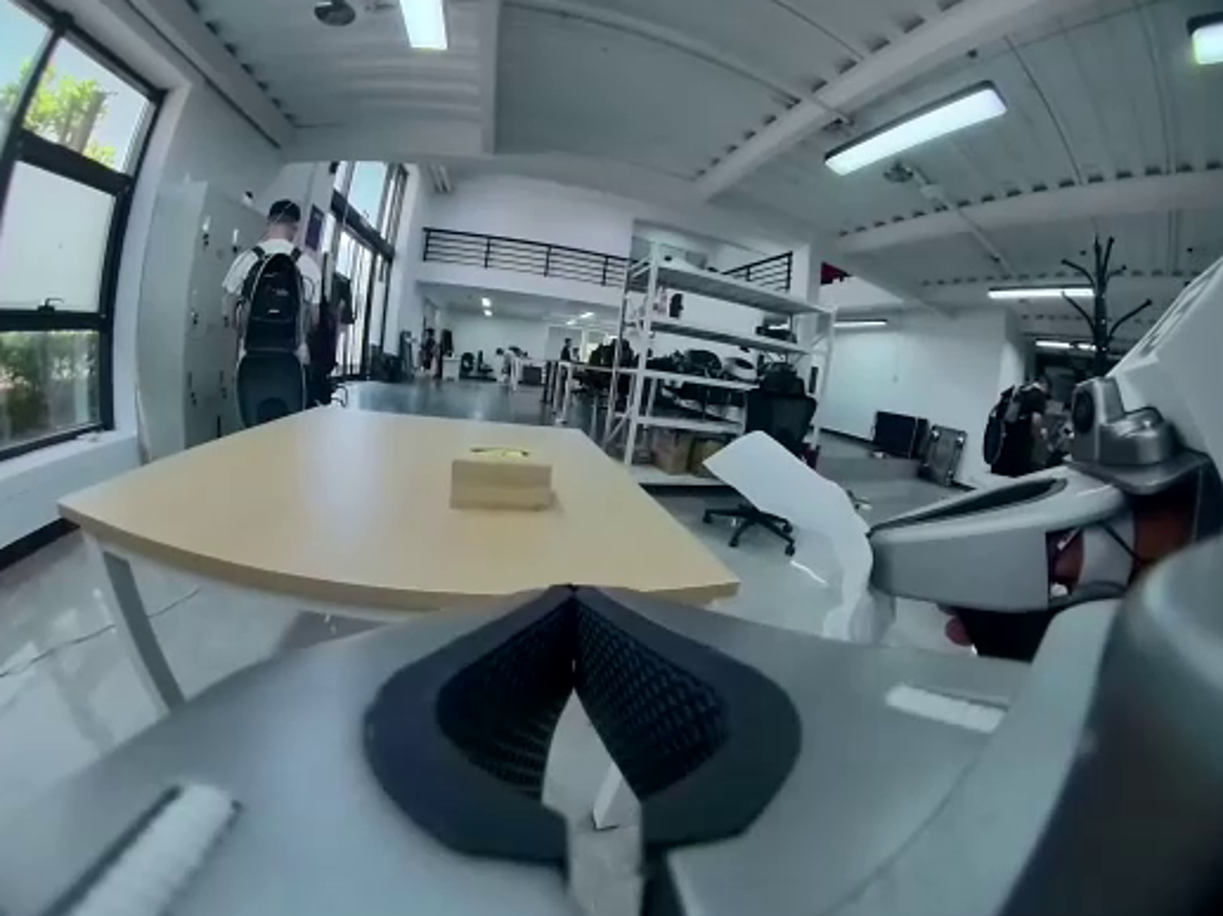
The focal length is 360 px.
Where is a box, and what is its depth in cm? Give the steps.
Position in the image: (502, 484)
Endpoints: (453, 476), (552, 479)
Span in pixels = √((552 − 453)² + (479 − 476)²) = 99 px
Physical span ≈ 15.6 cm
Distance = focal length × physical span ÷ span in pixels = 360 × 15.6 ÷ 99 = 56.7 cm
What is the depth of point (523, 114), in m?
2.143
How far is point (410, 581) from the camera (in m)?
0.352
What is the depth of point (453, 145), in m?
2.334
